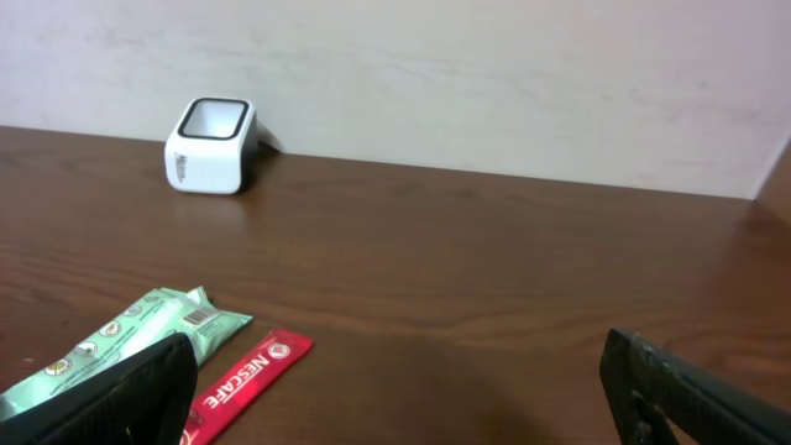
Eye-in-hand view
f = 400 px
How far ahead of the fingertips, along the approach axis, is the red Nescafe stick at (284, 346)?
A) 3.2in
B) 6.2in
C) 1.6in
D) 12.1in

B

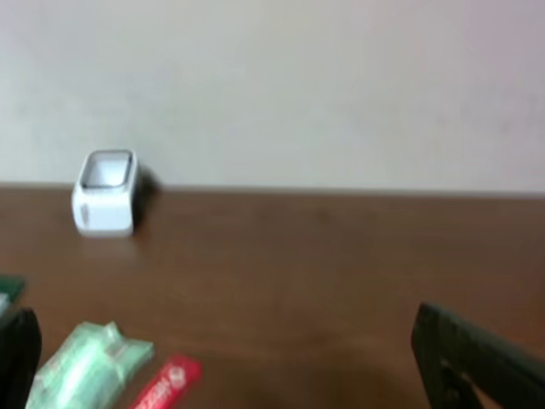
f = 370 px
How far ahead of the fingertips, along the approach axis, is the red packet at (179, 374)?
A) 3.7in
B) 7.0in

B

